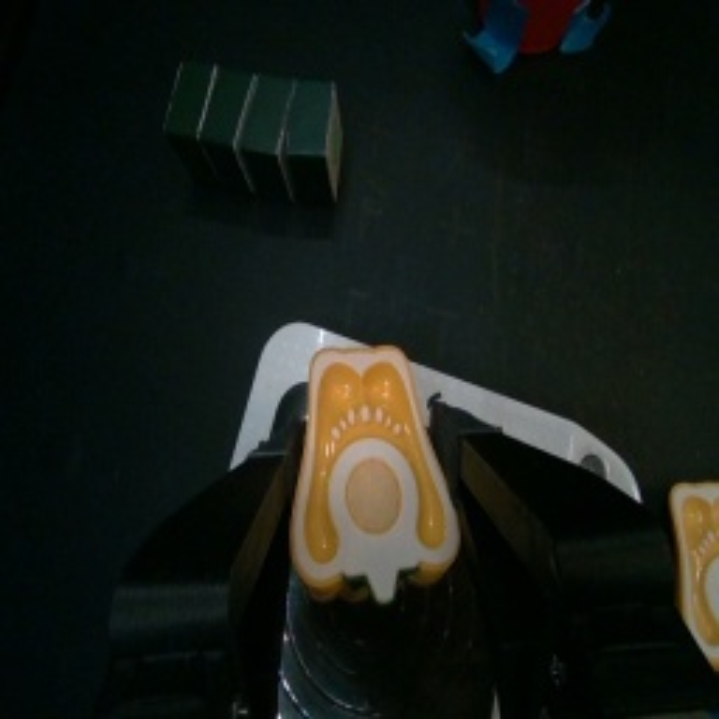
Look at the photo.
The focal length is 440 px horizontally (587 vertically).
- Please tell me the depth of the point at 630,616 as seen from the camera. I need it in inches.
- Approximately 2.8 inches.
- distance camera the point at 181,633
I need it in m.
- It's roughly 0.069 meters from the lens.
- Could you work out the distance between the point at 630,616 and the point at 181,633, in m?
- I'd say 0.073 meters.
